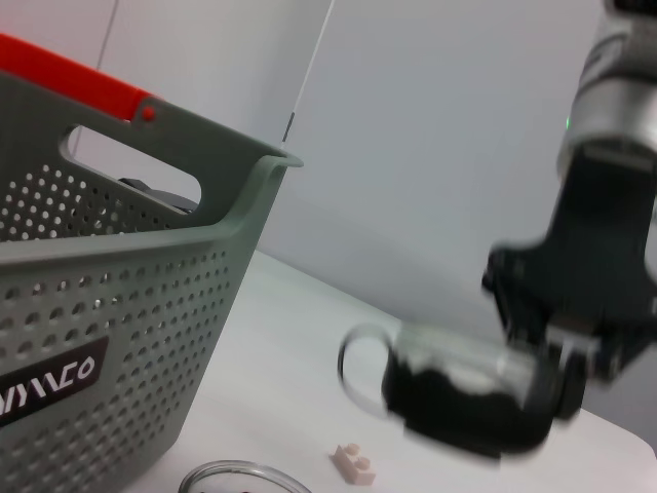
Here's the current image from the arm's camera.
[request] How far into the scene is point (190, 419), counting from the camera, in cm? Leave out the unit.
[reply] 42.6
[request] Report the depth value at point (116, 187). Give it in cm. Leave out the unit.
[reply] 42.0
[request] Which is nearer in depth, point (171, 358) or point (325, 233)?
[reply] point (171, 358)
